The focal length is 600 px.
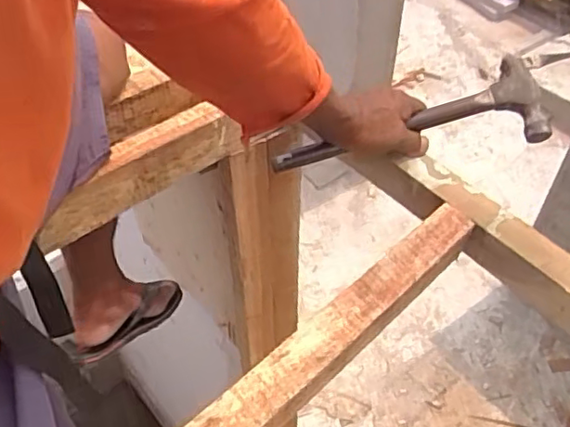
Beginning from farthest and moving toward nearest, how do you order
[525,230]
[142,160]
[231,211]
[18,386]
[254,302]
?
[254,302] > [231,211] > [142,160] > [525,230] > [18,386]

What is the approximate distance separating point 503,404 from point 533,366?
223mm

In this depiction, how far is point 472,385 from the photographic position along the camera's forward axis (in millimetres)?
2521

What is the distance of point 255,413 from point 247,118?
0.27 meters

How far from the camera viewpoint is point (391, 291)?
1.657ft

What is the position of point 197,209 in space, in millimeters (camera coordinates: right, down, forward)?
(-135, -7, 944)

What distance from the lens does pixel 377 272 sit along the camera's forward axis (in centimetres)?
51.7

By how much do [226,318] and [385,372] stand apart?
5.482ft

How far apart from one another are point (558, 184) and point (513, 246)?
75.53 inches

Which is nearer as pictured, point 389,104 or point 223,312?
point 389,104

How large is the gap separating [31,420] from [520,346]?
2.56m

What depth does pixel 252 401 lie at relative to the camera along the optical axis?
44.1 cm

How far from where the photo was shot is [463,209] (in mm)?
571

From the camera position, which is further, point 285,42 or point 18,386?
point 285,42

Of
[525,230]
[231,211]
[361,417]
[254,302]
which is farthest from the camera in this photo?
[361,417]

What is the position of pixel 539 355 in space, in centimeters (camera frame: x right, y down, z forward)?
(113.3, 62.8, 259.2)

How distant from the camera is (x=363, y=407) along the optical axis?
249.5 cm

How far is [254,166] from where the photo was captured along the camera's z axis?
2.435ft

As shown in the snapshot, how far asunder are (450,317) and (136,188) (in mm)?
2354

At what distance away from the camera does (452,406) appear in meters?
2.47

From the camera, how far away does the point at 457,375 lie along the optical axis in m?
2.55

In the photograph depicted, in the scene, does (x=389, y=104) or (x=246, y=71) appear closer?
(x=246, y=71)

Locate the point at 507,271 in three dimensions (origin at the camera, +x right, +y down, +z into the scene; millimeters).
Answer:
(212, 55, 556)
